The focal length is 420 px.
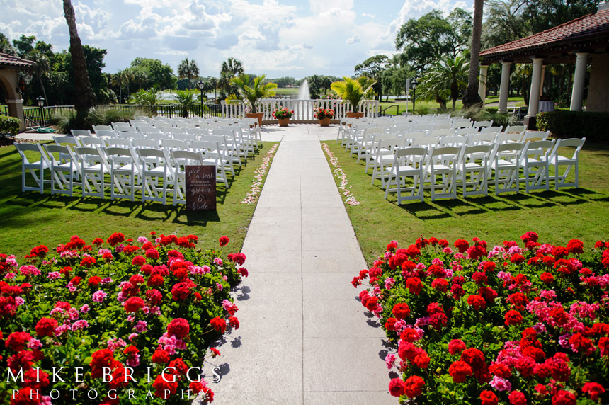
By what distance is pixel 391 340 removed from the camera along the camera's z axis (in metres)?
3.70

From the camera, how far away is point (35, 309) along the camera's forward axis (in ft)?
11.1

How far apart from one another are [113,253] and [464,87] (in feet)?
84.5

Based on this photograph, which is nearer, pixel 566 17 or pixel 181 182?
pixel 181 182

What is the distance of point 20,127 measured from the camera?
66.0 ft

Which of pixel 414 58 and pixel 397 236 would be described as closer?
pixel 397 236

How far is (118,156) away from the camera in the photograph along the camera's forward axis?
905cm

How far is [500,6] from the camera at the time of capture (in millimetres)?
39312

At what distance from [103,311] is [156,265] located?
0.91 metres

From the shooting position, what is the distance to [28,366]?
251 cm

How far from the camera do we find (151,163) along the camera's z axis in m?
9.05

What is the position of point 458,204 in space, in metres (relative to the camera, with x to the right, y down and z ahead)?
(2.93, 0.03, 8.02)

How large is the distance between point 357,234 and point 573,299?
121 inches

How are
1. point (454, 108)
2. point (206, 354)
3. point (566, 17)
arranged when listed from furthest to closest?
point (566, 17) > point (454, 108) > point (206, 354)

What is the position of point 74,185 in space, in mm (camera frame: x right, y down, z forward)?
(-5146, -372, 9414)

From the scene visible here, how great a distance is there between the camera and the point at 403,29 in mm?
58969

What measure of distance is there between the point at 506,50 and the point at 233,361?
2232 centimetres

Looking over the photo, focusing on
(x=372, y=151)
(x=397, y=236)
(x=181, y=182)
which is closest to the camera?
(x=397, y=236)

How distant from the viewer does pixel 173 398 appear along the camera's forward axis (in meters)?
2.88

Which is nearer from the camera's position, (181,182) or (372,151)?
(181,182)

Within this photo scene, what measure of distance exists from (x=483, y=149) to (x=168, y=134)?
7.34m

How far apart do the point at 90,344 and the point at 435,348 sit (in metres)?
2.53

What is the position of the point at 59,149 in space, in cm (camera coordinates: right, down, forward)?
(-479, -104, 823)
